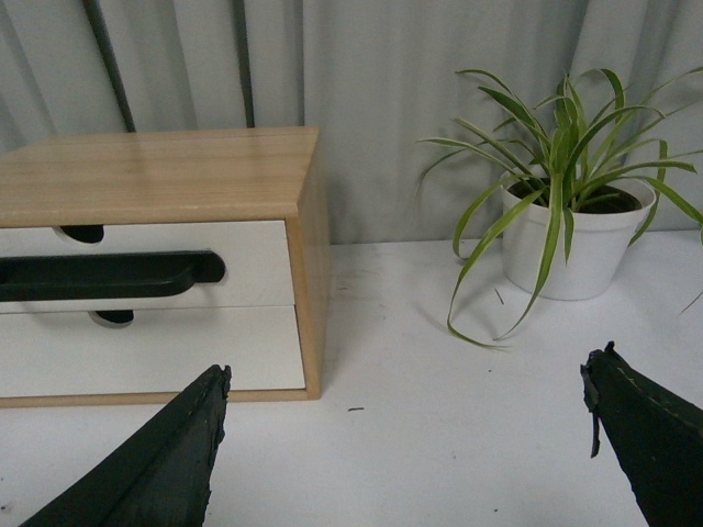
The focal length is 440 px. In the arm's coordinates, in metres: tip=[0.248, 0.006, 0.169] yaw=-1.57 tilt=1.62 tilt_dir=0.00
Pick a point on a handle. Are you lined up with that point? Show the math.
Handle: at (135, 275)
Spot straight below the gripper: below the image
Gap right in the image ≈ -0.173 m
Gap up in the image ≈ 0.208 m
Image right, in the arm's axes = (cos(yaw), sin(yaw)) = (cos(-1.57), sin(-1.57)) = (0.001, -1.000)
Image up, in the arm's axes = (-sin(yaw), cos(yaw)) = (1.000, 0.001)
Move = gap right × image right + gap up × image up = -0.173 × (0.001, -1.000) + 0.208 × (1.000, 0.001) = (0.208, 0.173) m
Goal = tip + move = (0.248, 0.006) + (0.208, 0.173) = (0.456, 0.179) m
Length of the move = √(0.208² + 0.173²) = 0.271 m
Lined up (within 0.02 m)? 0.271 ≥ 0.02, so no
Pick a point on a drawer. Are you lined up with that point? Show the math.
Drawer: at (57, 354)
Spot straight below the gripper: below the image
Gap right in the image ≈ -0.282 m
Gap up in the image ≈ 0.235 m
Image right, in the arm's axes = (cos(yaw), sin(yaw)) = (cos(-1.57), sin(-1.57)) = (0.001, -1.000)
Image up, in the arm's axes = (-sin(yaw), cos(yaw)) = (1.000, 0.001)
Move = gap right × image right + gap up × image up = -0.282 × (0.001, -1.000) + 0.235 × (1.000, 0.001) = (0.235, 0.282) m
Goal = tip + move = (0.248, 0.006) + (0.235, 0.282) = (0.483, 0.288) m
Length of the move = √(0.235² + 0.282²) = 0.367 m
Lined up (within 0.02 m)? 0.367 ≥ 0.02, so no
